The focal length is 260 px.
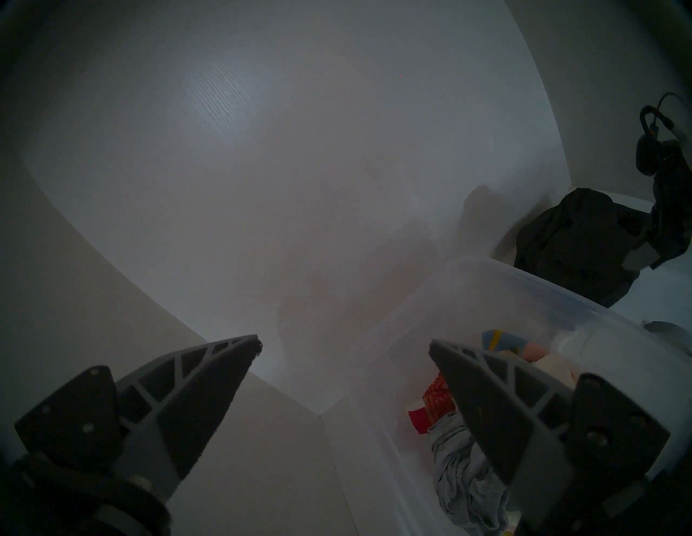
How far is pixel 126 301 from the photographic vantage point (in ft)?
1.196

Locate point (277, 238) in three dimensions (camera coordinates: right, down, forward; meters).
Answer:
(-0.119, -0.051, 0.468)

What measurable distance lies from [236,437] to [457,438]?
0.319 metres

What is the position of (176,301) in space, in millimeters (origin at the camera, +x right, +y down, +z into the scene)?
(-301, 63, 445)

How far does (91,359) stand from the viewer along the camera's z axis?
0.245 m

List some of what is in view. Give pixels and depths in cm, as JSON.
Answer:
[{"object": "bin", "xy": [523, 292], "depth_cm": 55.9}]

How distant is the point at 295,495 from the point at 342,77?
0.681 metres

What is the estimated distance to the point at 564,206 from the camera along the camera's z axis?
0.526 metres

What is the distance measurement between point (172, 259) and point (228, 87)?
0.951ft

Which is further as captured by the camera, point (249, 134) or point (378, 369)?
point (378, 369)

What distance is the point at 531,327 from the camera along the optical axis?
0.493m

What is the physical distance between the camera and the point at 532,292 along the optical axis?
0.544 meters

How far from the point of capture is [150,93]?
324 millimetres

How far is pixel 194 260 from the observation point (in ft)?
1.421

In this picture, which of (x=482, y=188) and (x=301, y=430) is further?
(x=482, y=188)

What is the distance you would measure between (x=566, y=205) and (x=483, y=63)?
14.12 inches

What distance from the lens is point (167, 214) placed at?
39.5 centimetres

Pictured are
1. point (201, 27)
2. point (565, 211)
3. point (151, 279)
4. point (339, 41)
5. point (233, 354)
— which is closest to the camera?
point (233, 354)
